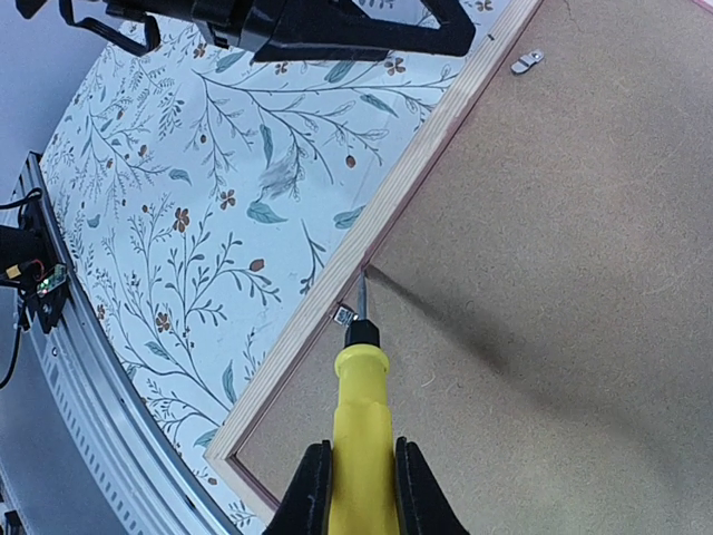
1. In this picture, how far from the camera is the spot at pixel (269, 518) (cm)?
about 18.6 centimeters
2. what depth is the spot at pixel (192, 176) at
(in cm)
about 26.2 centimeters
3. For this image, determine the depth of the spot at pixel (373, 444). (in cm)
about 9.1 centimeters
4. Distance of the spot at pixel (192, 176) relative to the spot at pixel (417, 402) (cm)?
about 22.1 centimeters
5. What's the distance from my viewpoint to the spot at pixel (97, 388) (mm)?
about 278 millimeters
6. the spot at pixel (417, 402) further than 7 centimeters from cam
yes
